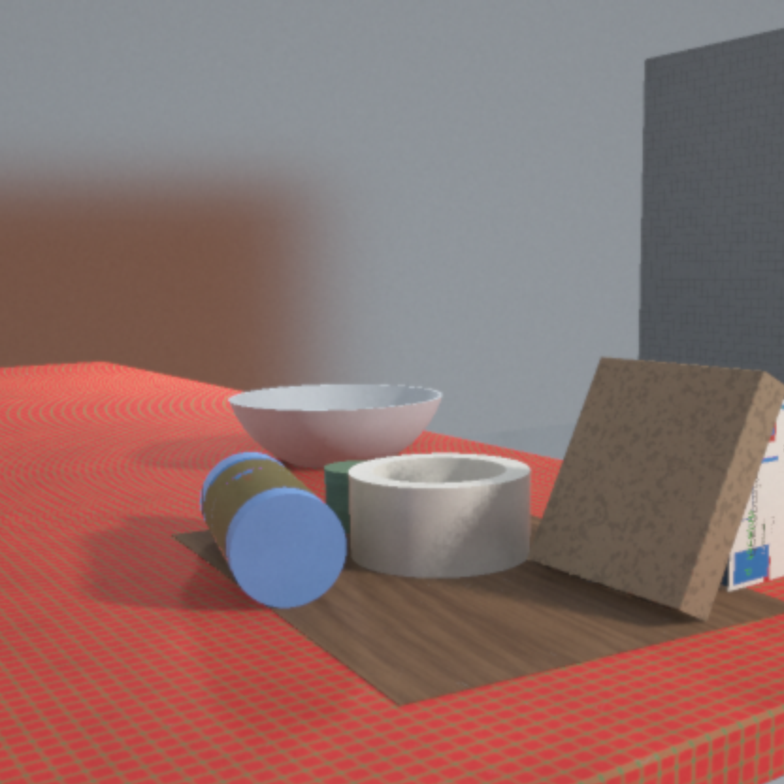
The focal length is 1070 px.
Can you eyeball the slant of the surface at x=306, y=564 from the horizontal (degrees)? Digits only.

90

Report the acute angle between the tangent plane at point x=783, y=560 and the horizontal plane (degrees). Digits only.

90

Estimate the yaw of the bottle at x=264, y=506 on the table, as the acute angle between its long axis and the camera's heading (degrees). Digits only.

16

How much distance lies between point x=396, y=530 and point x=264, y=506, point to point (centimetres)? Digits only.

8.5

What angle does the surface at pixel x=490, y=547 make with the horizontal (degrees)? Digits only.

90

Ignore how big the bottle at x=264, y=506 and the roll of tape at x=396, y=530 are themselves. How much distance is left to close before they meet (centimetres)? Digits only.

2.1

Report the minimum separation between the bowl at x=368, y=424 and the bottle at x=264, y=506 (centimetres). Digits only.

14.1

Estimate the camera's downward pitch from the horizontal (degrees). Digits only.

7

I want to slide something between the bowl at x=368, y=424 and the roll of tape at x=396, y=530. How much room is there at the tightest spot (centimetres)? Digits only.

17.3

